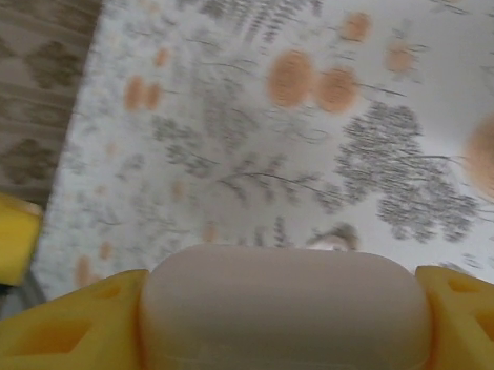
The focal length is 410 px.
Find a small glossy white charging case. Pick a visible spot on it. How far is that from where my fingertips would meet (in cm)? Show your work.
Where the fingertips would meet: at (282, 291), depth ≈ 9.3 cm
Small glossy white charging case: at (235, 316), depth ≈ 6.6 cm
Forward = object depth - fingertip depth = 6.6 - 9.3 = -2.7 cm
Right of the fingertips ≈ -0.8 cm
Down from the fingertips ≈ -0.6 cm
Total distance = √(forward² + right² + down²) = √((-2.7)² + (-0.8)² + (-0.6)²) = 2.9 cm
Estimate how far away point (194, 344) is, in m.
0.07
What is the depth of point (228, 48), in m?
0.33
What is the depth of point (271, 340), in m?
0.07
